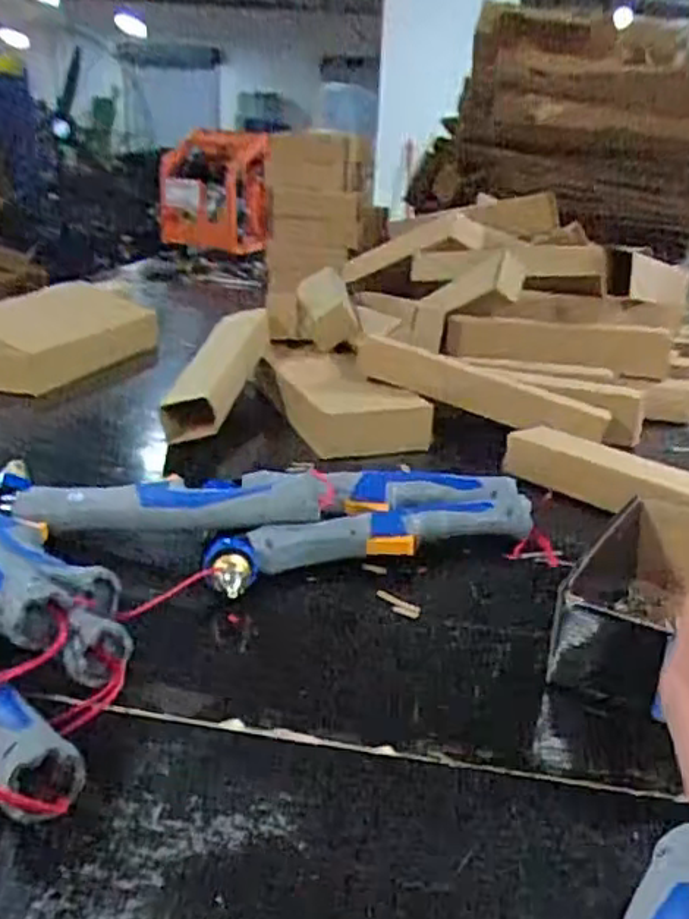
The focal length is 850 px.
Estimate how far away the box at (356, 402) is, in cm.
96.6
